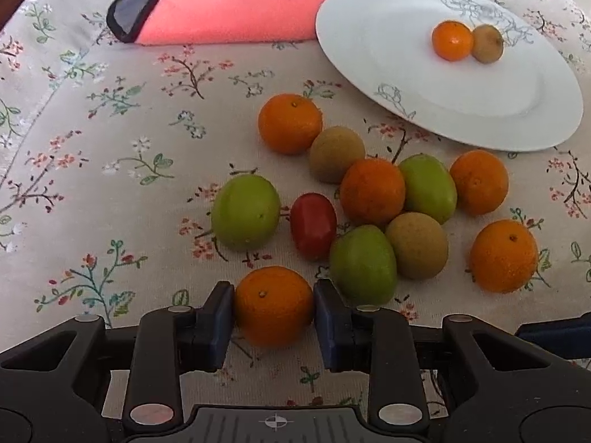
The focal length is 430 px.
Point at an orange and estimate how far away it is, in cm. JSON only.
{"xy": [275, 302], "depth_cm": 14.2}
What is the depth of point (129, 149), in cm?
22.8
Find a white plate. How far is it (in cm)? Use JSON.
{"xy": [521, 102], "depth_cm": 25.5}
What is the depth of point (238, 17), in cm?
28.3
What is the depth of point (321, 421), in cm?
5.8
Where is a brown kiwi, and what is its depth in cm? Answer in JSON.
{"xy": [486, 38], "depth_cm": 26.6}
